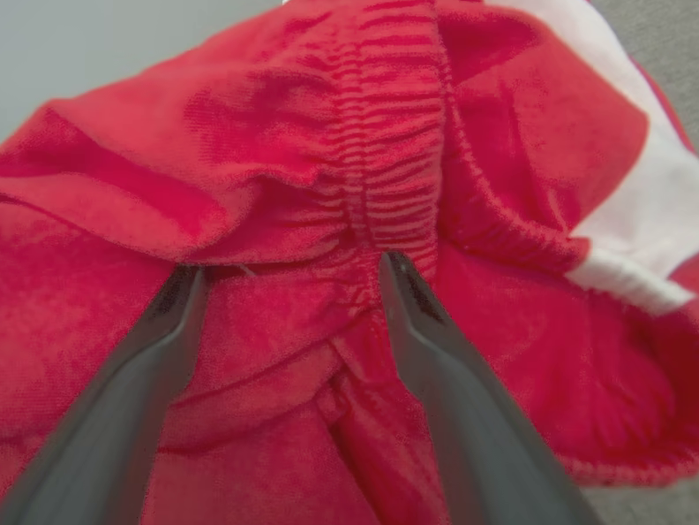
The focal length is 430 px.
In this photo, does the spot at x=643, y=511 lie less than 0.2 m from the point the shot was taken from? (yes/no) Yes.
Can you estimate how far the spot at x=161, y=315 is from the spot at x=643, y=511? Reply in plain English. They're about 0.113 m apart.
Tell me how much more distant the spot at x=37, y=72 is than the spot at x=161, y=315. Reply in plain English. Depth difference is 0.356 m.
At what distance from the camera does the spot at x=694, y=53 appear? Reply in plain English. Roughly 0.144 m from the viewpoint.
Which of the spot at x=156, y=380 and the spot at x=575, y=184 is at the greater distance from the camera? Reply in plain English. The spot at x=575, y=184, I'd say.
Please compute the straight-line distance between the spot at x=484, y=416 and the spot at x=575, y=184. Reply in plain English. Estimated: 0.055 m.
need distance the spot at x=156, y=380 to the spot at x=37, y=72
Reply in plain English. They're about 0.545 m apart.
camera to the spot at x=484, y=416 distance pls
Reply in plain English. Maybe 0.070 m.
